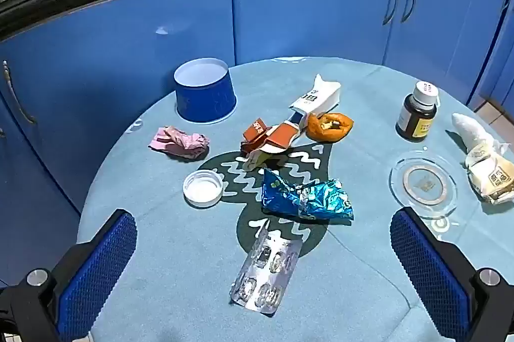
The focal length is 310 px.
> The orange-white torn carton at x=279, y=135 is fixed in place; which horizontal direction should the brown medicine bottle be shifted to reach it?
left
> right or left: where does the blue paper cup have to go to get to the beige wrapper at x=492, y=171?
right
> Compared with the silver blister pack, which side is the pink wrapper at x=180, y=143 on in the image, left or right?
left
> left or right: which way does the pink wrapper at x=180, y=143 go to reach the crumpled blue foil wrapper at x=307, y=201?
right
